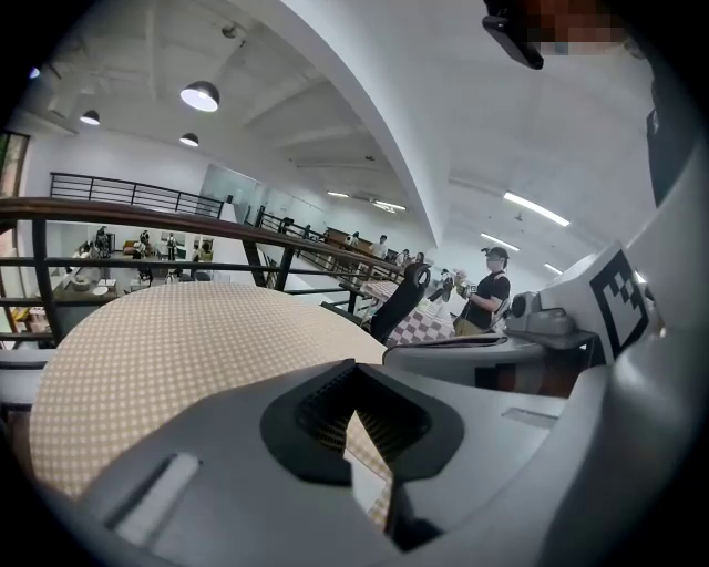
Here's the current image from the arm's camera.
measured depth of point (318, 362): 0.45 metres.
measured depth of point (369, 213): 6.83 metres.
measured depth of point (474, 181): 3.18 metres.
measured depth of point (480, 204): 3.94 metres.
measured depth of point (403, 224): 6.36 metres.
